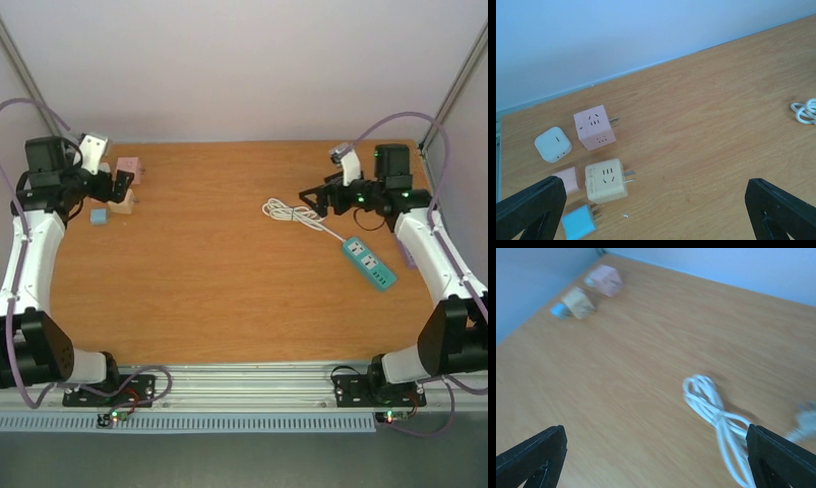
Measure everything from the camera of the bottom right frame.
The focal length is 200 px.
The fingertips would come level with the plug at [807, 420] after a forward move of 150 mm.
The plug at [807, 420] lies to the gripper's right.
